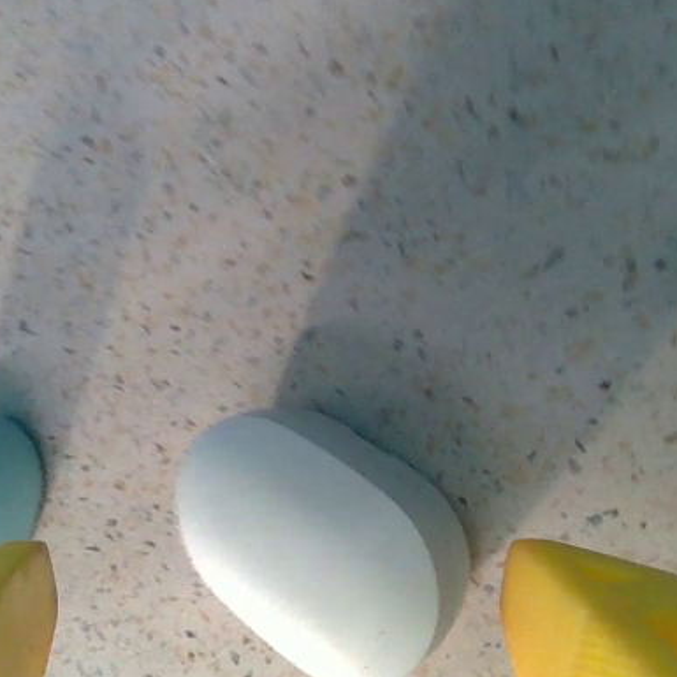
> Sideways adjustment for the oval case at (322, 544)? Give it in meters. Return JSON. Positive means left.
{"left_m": -0.008}
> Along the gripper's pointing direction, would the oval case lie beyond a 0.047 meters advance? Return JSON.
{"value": false}
